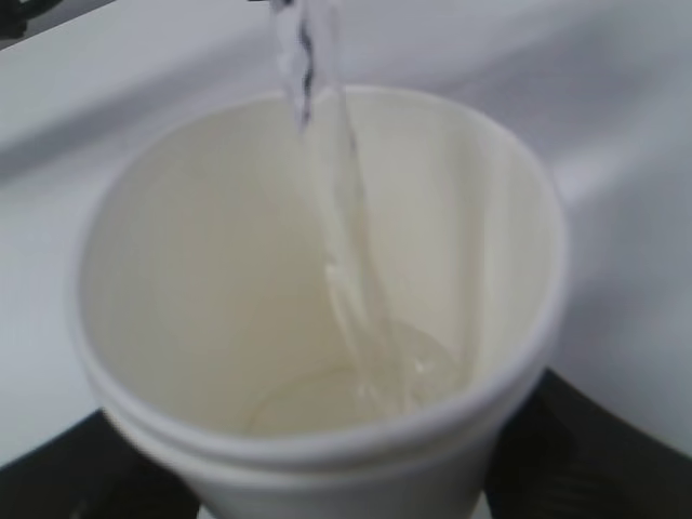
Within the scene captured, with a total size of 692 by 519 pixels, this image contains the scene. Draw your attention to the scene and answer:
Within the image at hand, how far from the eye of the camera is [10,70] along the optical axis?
58.1 centimetres

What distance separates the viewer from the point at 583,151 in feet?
0.852

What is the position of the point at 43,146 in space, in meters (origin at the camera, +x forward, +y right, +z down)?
(0.425, -0.242, -0.074)

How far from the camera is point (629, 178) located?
240 millimetres

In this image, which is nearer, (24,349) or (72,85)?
(24,349)

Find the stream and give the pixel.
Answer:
(336,238)

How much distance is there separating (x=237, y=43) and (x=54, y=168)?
18.6 centimetres

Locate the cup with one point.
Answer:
(215, 282)

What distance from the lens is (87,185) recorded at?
363mm

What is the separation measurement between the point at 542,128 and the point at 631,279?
0.350 ft

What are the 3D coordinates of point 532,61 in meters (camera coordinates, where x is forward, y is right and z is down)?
(0.328, 0.113, -0.110)

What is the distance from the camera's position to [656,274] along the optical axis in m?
0.203

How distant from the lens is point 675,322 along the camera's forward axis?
188 mm

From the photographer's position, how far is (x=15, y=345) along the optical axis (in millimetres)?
268

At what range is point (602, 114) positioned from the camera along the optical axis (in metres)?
0.276

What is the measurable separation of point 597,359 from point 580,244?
54 millimetres

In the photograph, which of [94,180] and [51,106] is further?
[51,106]

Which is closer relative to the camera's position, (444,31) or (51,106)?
(444,31)

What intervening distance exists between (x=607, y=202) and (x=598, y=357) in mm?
79
